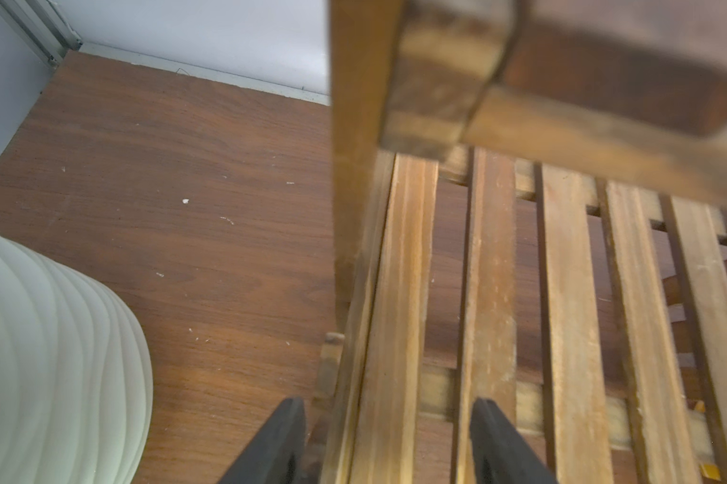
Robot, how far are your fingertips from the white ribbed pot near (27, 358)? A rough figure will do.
134 mm
